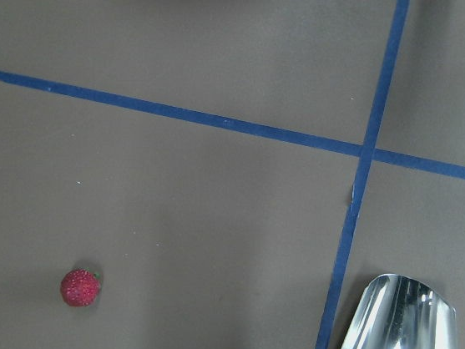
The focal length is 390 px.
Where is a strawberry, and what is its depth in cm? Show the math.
Position in the image: (81, 285)
Endpoints: (80, 269), (80, 306)
Apparent size = 306 - 269 = 37 px
Real size ~ 3.1 cm
Depth = focal length * real size / apparent size = 390 * 3.1 / 37 = 32.7 cm
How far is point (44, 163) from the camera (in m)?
0.350
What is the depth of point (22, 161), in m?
0.352
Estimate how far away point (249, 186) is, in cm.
33.4
